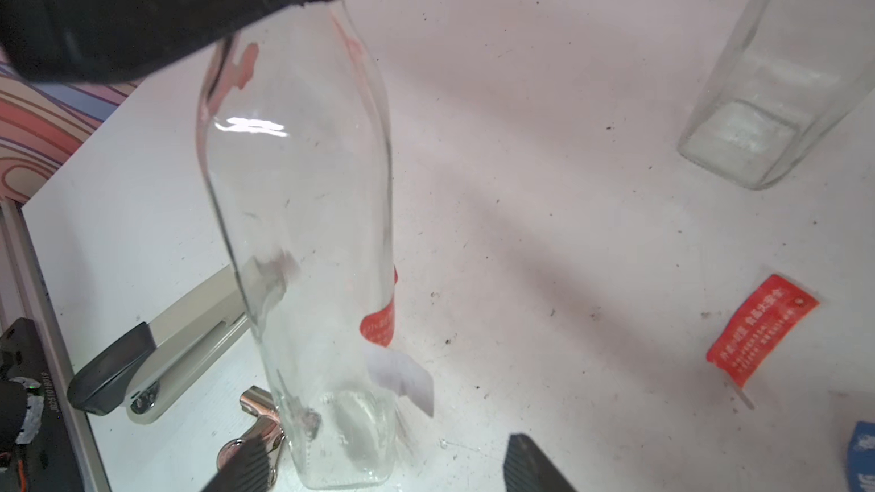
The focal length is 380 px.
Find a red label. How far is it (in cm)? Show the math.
Location: (777, 305)
Edges: (720, 369), (796, 286)
Span in the image = √((796 - 720)² + (369 - 286)²) = 113 px
Physical span ≈ 5.6 cm
Depth = focal length · physical span / span in the image = 380 · 5.6 / 113 = 18.8 cm
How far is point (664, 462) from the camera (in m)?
0.192
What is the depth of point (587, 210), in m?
0.254
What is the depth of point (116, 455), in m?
0.299
